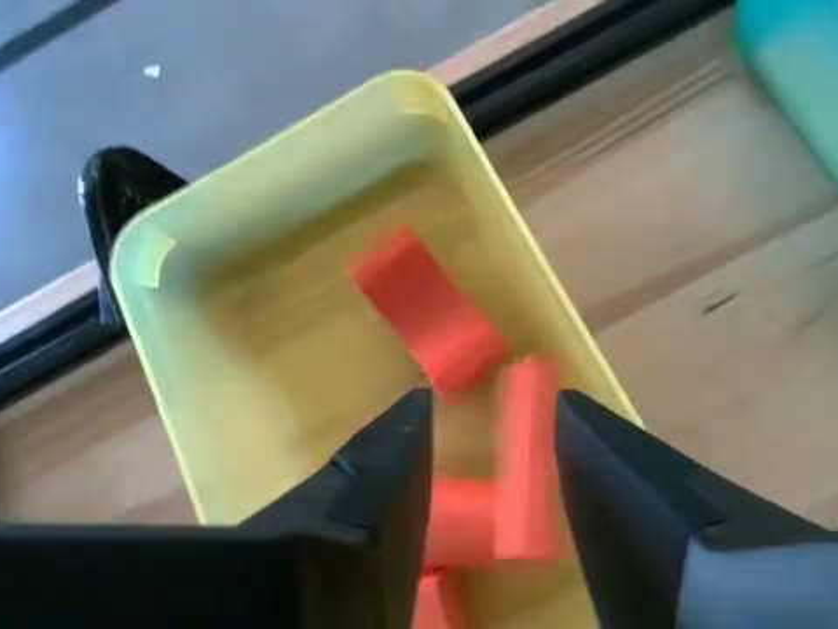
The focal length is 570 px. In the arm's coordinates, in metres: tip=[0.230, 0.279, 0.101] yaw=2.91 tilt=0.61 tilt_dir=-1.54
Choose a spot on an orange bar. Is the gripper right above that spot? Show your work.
Orange bar: pixel (526, 430)
Where the gripper would land: (527, 435)
Offset right in the image ≈ 0.000 m
Offset up in the image ≈ 0.002 m
Image right, in the arm's axes = (cos(yaw), sin(yaw)) = (cos(2.91), sin(2.91)) = (-0.973, 0.230)
Image up, in the arm's axes = (-sin(yaw), cos(yaw)) = (-0.230, -0.973)
Move = offset right × image right + offset up × image up = 0.000 × (-0.973, 0.230) + 0.002 × (-0.230, -0.973) = (0.000, -0.002) m
Target = tip + move = (0.230, 0.279) + (0.000, -0.002) = (0.230, 0.277) m
Length of the move = √(0.000² + (-0.002)²) = 0.002 m
Lined up (within 0.02 m)? 0.002 < 0.02, so yes
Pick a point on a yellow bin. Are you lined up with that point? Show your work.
Yellow bin: pixel (278, 364)
Where the gripper would land: (527, 435)
Offset right in the image ≈ -0.105 m
Offset up in the image ≈ 0.032 m
Image right, in the arm's axes = (cos(yaw), sin(yaw)) = (cos(2.91), sin(2.91)) = (-0.973, 0.230)
Image up, in the arm's axes = (-sin(yaw), cos(yaw)) = (-0.230, -0.973)
Move = offset right × image right + offset up × image up = -0.105 × (-0.973, 0.230) + 0.032 × (-0.230, -0.973) = (0.095, -0.055) m
Target = tip + move = (0.230, 0.279) + (0.095, -0.055) = (0.325, 0.224) m
Length of the move = √(0.095² + (-0.055)²) = 0.110 m
Lined up (within 0.02 m)? 0.110 ≥ 0.02, so no
